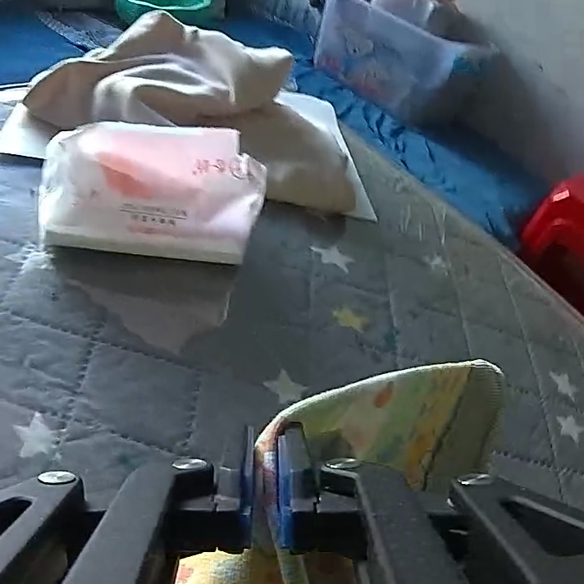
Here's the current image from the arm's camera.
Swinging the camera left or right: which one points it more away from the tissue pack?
right

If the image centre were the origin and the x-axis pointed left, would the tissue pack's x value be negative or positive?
positive

